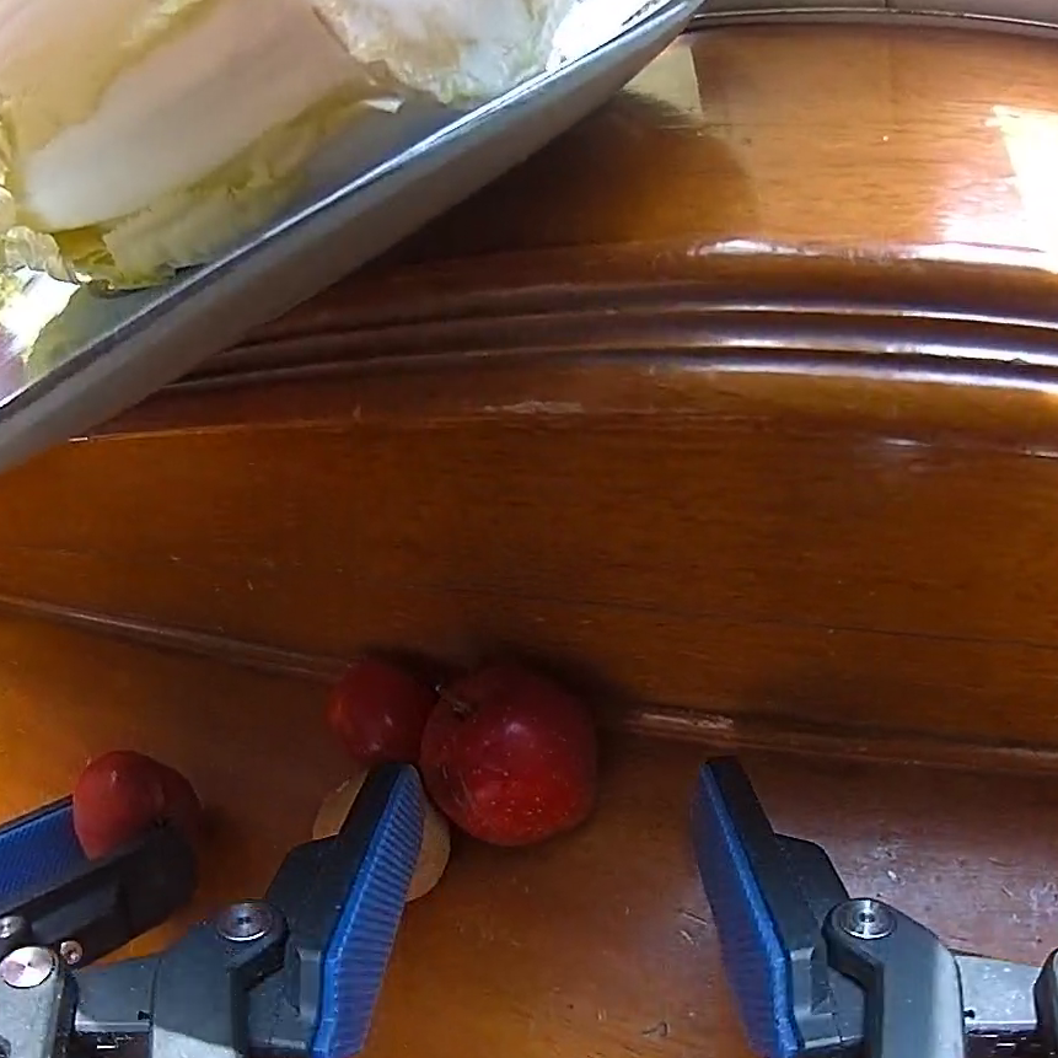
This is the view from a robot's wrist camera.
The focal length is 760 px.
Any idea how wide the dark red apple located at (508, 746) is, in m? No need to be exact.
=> Somewhere near 0.03 m.
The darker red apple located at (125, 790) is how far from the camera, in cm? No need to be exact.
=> Close to 14 cm.
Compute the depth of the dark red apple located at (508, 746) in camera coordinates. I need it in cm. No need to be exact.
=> It's roughly 12 cm from the lens.
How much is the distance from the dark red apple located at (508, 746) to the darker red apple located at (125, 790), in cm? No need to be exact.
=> Around 9 cm.
